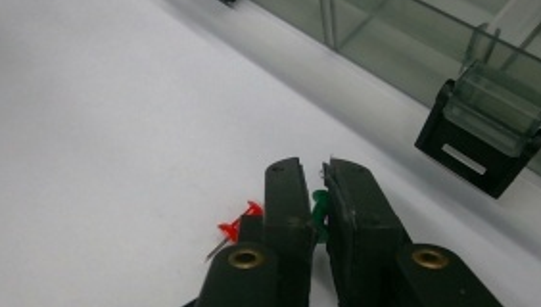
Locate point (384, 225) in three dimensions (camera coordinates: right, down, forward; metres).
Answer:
(0.019, 0.012, 0.069)

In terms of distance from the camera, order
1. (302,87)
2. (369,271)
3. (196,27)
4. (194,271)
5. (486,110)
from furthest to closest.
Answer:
(196,27) > (302,87) > (194,271) > (486,110) > (369,271)

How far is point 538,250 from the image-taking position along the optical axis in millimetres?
108

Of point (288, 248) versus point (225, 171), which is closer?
point (288, 248)

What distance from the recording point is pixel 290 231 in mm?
71

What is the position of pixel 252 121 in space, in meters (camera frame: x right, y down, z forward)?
(-0.006, -0.011, 0.142)

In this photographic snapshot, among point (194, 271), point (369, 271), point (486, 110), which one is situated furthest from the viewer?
point (194, 271)

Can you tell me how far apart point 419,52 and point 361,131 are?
31 millimetres

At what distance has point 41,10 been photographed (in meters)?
0.190

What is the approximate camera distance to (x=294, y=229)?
2.79 inches

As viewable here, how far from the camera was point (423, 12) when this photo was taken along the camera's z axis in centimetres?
10.0

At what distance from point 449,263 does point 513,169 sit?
1.97 inches

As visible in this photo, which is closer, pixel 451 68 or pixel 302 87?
pixel 451 68

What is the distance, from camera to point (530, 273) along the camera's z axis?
0.106 meters

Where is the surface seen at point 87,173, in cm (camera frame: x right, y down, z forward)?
(-6.3, 0.7, 14.5)

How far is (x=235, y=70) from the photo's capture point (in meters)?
0.154

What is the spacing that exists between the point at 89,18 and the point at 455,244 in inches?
6.60

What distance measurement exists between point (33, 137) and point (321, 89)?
108mm

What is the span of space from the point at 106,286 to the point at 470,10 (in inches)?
5.97

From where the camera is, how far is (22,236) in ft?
0.456

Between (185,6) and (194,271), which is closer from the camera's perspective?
(194,271)

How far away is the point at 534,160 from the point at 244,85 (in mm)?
93

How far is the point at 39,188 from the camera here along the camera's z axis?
0.146m
